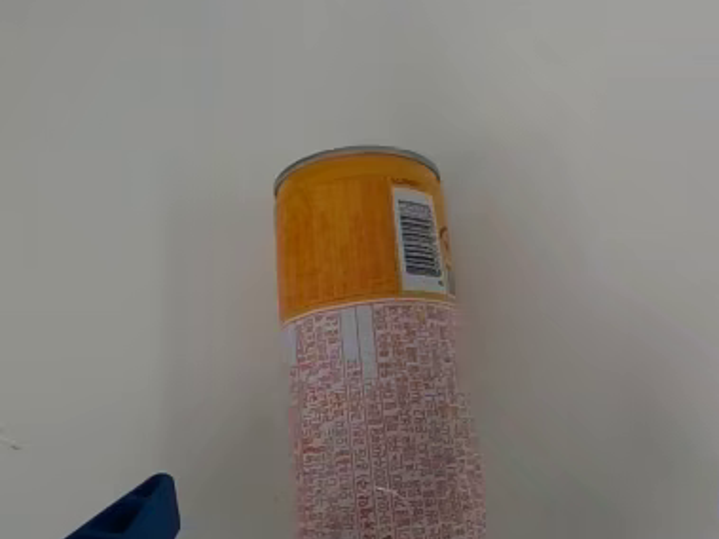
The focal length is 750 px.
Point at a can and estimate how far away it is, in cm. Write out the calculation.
Position in the image: (376, 405)
Edges: (291, 413), (465, 398)
Span in the image = √((465 - 291)² + (413 - 398)²) = 175 px
True span ≈ 4.6 cm
Distance from the camera = focal length · true span / span in the image = 750 · 4.6 / 175 = 19.7 cm
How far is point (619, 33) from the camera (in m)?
0.282
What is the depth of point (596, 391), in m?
0.238
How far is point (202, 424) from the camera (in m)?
0.238
